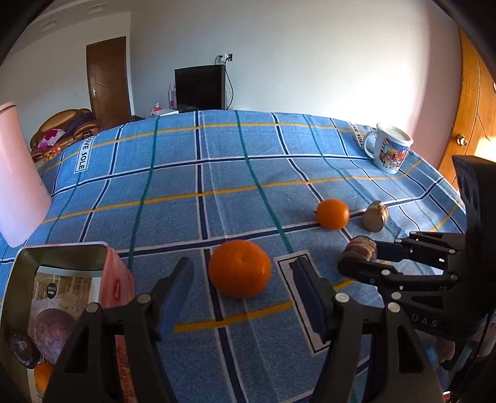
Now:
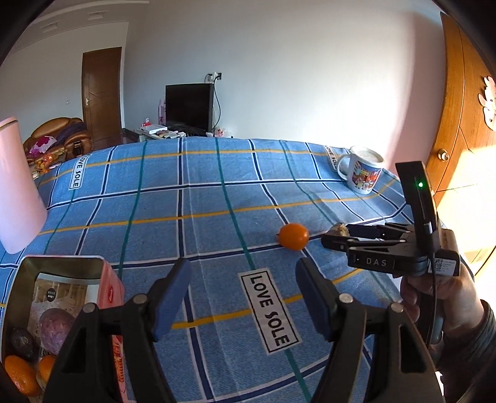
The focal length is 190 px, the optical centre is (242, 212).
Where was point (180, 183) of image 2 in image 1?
[199, 158]
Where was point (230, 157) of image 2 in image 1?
[252, 130]
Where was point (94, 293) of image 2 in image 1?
[98, 288]
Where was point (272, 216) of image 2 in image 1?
[304, 192]
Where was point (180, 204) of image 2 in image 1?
[200, 180]
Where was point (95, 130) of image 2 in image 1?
[104, 119]
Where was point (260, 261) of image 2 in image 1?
[298, 243]
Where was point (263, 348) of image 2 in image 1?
[308, 349]
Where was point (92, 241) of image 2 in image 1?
[98, 226]
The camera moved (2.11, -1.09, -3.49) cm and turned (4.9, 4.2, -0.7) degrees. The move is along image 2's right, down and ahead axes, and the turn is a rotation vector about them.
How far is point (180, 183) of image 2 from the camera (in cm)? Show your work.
In image 1: (199, 158)
Lens distortion: small
With the camera's turn undone = (199, 158) rotated by (-4.9, -4.2, 0.7) degrees = (186, 174)
Disparity in y = 174 - 183 = -9 px, too small to triangulate
Depth by eye ≈ 32.6 cm
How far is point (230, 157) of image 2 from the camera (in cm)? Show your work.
In image 1: (252, 130)
Lens distortion: too large to triangulate
Depth by eye ≈ 38.2 cm
